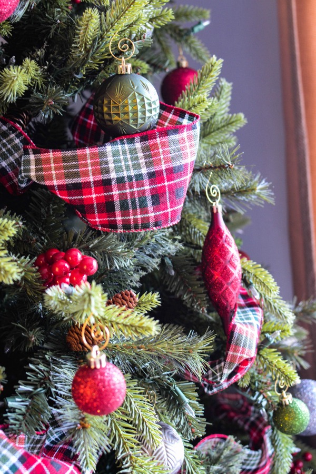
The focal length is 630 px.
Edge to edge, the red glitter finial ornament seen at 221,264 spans 1.5 inches.
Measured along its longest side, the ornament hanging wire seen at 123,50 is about 1.5 inches.
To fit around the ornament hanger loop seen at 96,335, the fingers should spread 1.1 inches.
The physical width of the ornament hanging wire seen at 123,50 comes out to 0.8 inches.
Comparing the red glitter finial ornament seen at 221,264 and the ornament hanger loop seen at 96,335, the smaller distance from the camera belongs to the ornament hanger loop.
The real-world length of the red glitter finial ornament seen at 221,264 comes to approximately 5.7 inches.
